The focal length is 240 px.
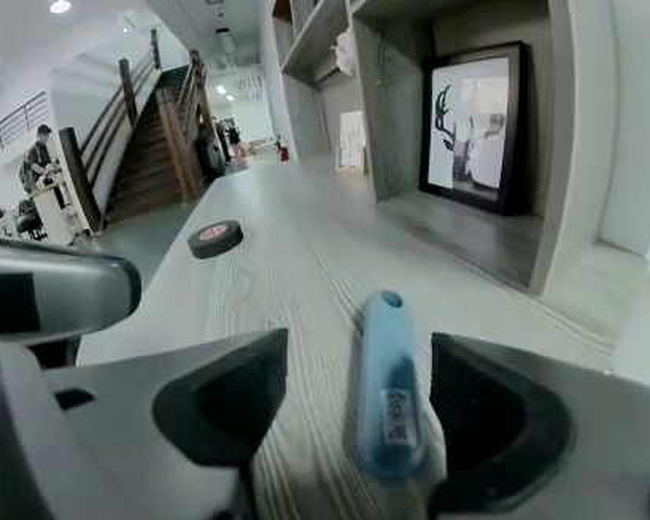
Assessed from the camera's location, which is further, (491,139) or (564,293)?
(491,139)

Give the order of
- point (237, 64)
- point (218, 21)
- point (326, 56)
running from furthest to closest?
1. point (237, 64)
2. point (218, 21)
3. point (326, 56)

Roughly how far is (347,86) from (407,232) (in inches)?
20.61

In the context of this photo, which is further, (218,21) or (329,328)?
(218,21)

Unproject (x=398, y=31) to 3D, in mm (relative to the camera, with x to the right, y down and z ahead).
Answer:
(91, -307, 223)

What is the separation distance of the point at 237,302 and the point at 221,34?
4435 millimetres

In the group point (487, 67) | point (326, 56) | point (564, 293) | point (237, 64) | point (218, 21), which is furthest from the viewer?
point (237, 64)

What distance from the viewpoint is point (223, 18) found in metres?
2.366

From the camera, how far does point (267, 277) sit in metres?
0.236

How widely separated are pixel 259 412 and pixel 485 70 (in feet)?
1.159

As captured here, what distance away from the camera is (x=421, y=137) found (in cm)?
31.2

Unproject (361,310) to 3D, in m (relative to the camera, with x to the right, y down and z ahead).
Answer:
(0.026, 0.038, 0.175)

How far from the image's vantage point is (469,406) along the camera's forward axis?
0.067 meters

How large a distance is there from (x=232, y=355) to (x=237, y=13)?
4.377 meters

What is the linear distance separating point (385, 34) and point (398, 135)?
0.146m

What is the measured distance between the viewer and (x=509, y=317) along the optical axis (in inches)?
5.21

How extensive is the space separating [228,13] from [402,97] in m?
4.117

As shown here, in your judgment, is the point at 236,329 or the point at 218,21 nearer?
the point at 236,329

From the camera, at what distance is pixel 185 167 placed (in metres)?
2.393

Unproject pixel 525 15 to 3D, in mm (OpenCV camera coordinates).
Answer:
(201, -244, 111)

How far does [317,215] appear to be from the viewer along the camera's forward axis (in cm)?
34.6

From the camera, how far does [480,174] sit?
0.243 m

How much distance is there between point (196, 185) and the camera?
2.592m
